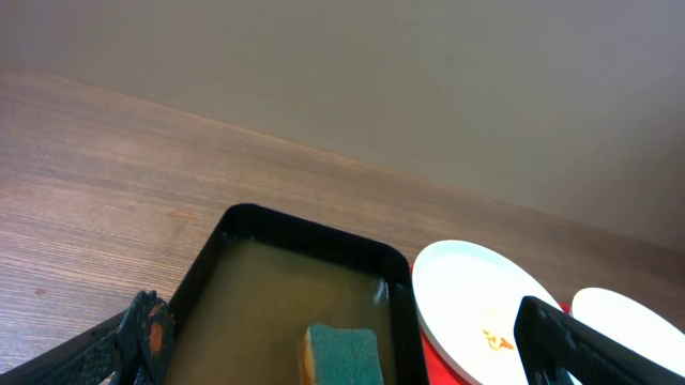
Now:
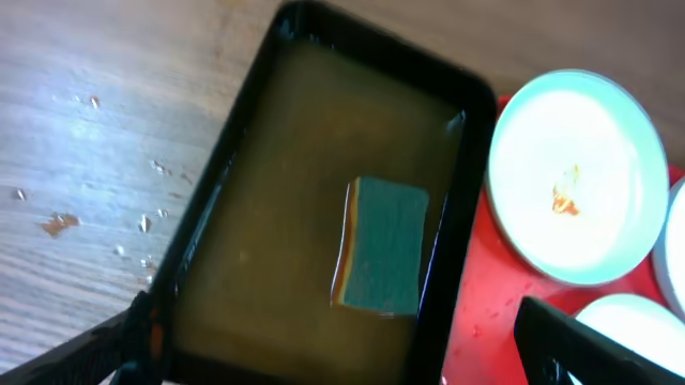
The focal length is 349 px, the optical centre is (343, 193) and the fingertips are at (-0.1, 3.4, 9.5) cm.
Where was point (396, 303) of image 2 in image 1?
out of view
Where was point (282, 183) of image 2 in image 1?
[231, 349]
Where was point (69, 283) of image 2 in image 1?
out of view
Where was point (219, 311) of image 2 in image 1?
out of view
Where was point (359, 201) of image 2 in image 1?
[312, 346]
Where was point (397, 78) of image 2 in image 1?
[325, 259]
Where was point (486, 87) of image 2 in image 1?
[394, 250]
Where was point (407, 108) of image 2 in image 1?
[337, 281]
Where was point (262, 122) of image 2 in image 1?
[209, 300]
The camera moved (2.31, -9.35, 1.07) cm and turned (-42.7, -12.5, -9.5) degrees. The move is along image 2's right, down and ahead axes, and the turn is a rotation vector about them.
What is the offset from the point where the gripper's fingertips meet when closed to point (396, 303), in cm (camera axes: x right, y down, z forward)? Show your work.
Same point in image 1: out of view, so can't triangulate
Depth by eye: about 24.3 cm
Right of the camera = (x - centre x) * depth / focal length = (396 - 343) * 24.3 / 349 = 3.7 cm
Down from the camera = (y - centre y) * depth / focal length = (303 - 193) * 24.3 / 349 = 7.7 cm
Offset = (right, down, depth) - fingertips = (3.7, 7.7, 24.3) - (-0.1, 3.4, 9.5) = (3.8, 4.3, 14.8) cm
Would the fingertips close on that exact spot? no
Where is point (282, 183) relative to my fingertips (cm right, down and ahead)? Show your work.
Same point in image 1: (231, 349)
Lens distortion: small
Without the rotation = (231, 349) rotated by (42.7, 12.5, 9.5) degrees = (314, 61)
Disparity in y = 61 - 183 = -122 px
Pixels from centre = 61 - 193 = -132 px
Depth = (focal length * move down - pixels from centre * move ahead) / disparity = (349 * (-9.35) - (-132) * 1.07) / (-122) = (-3263.15 - (-141.24)) / (-122) = -3121.91 / (-122) = 25.6 cm
Right of the camera = (x - centre x) * depth / focal length = (282 - 343) * 25.6 / 349 = -4.5 cm
Down from the camera = (y - centre y) * depth / focal length = (183 - 193) * 25.6 / 349 = -0.7 cm
Offset = (right, down, depth) - fingertips = (-4.5, -0.7, 25.6) - (-0.1, 3.4, 9.5) = (-4.4, -4.1, 16.1) cm
Would the fingertips close on that exact spot? no
